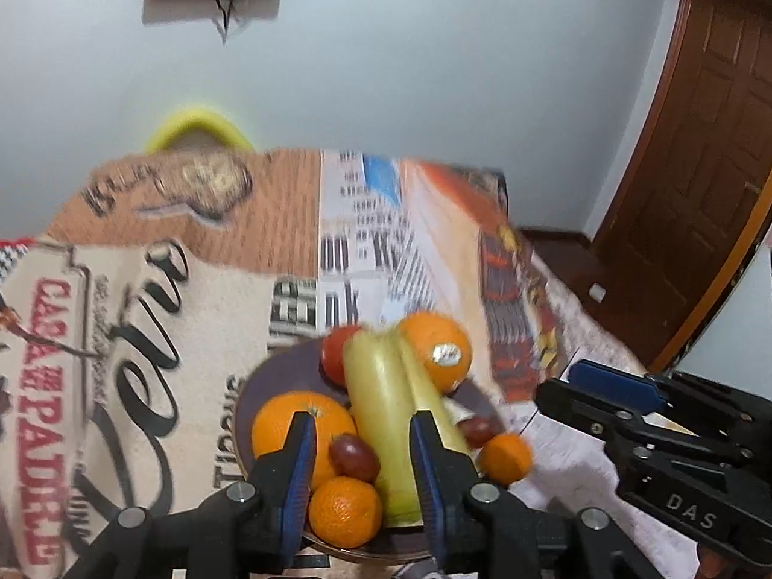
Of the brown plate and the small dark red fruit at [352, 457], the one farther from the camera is the brown plate.
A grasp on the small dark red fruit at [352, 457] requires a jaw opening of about 1.0 inches.
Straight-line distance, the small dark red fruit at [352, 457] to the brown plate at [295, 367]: 4.6 inches.
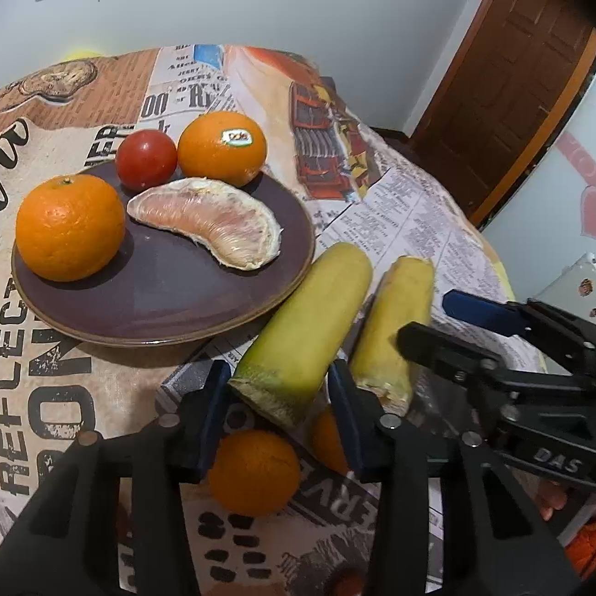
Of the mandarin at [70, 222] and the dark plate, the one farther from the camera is the dark plate.
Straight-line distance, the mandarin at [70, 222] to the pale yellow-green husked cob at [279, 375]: 4.5 inches.
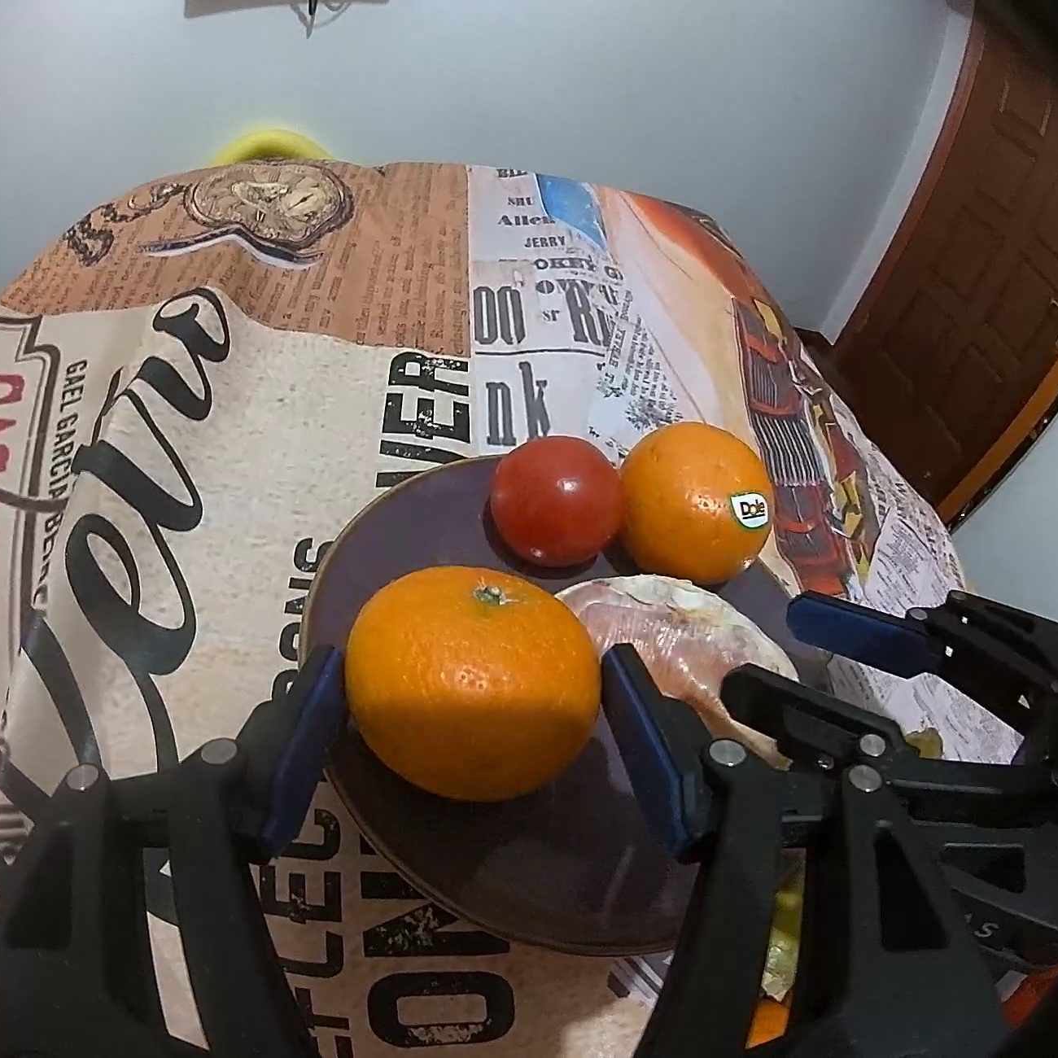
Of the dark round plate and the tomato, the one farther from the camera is the tomato.
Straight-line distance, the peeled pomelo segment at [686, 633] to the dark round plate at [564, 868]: 3.5 inches.
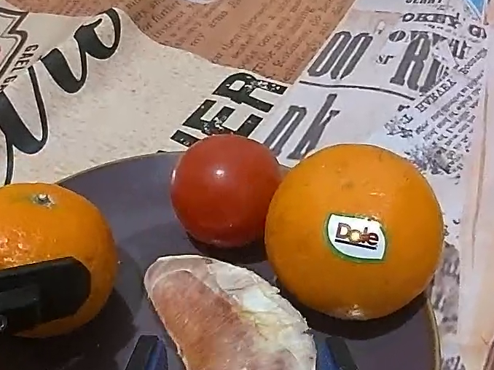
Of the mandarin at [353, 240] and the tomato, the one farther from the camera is the tomato.
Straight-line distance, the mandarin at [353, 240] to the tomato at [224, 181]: 2.4 inches.
